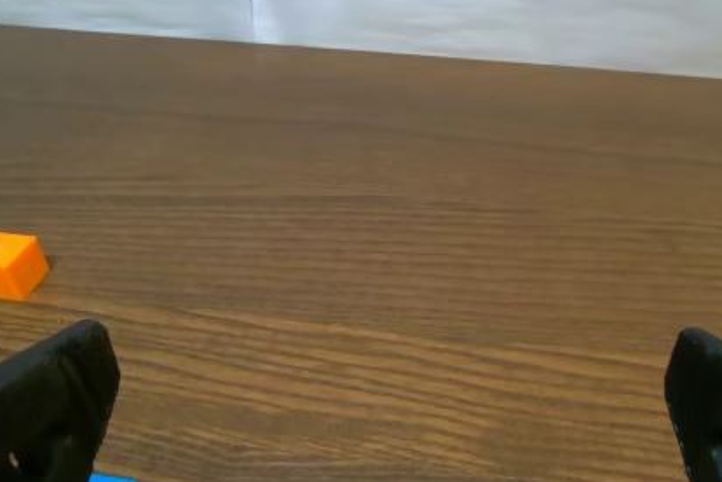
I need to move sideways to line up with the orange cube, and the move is 21.3 cm to the left.
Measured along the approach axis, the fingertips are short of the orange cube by 17.5 cm.
